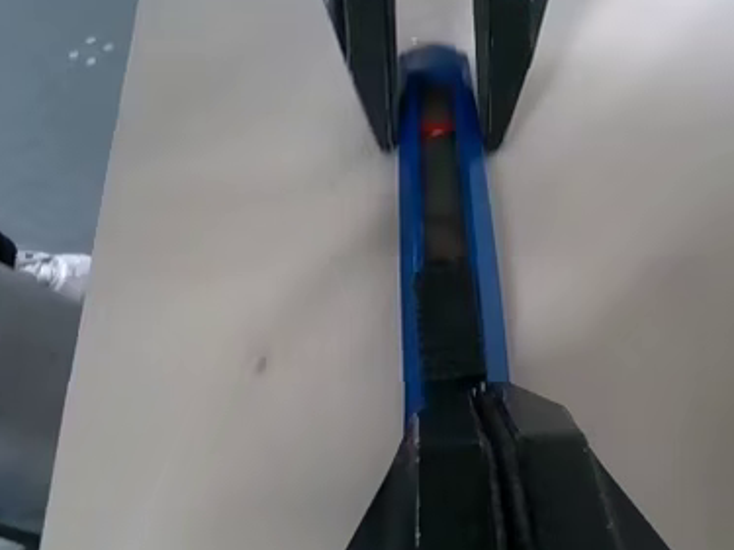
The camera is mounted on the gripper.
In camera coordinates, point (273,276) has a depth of 12 cm.
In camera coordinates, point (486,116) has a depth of 12 cm.
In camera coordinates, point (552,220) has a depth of 12 cm.
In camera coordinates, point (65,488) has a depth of 10 cm.
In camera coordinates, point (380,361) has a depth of 11 cm.
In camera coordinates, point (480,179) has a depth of 12 cm.
